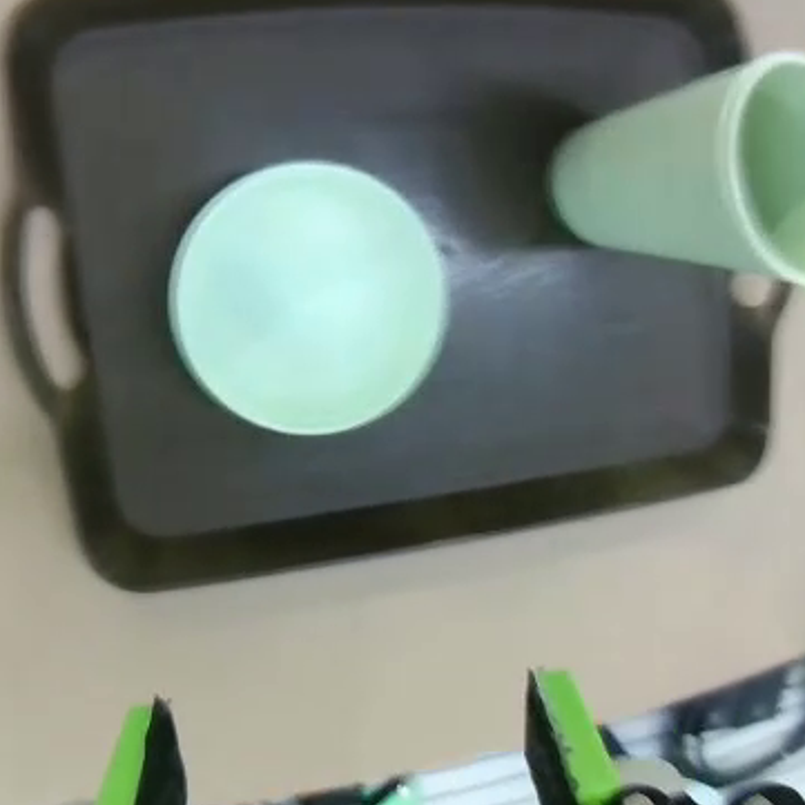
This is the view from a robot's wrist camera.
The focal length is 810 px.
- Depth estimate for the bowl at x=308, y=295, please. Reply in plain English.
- I'd estimate 360 mm.
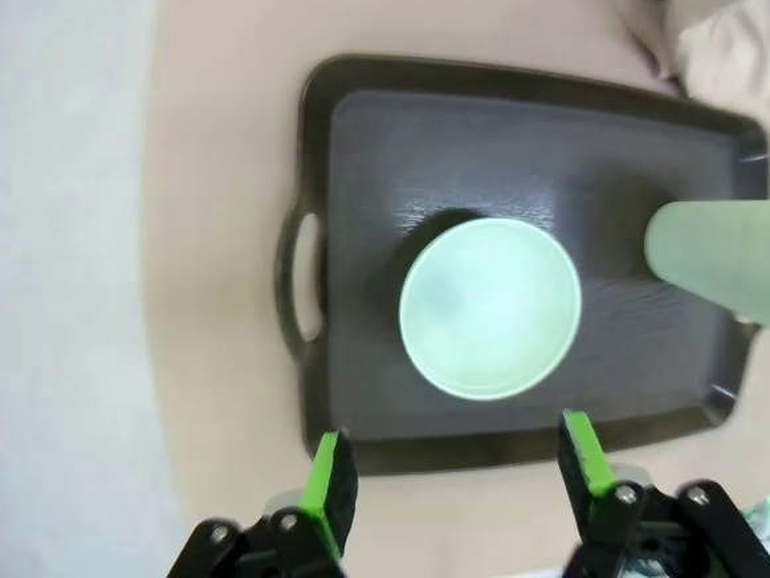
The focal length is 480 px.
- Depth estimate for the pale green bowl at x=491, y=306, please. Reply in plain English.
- I'd estimate 322 mm.
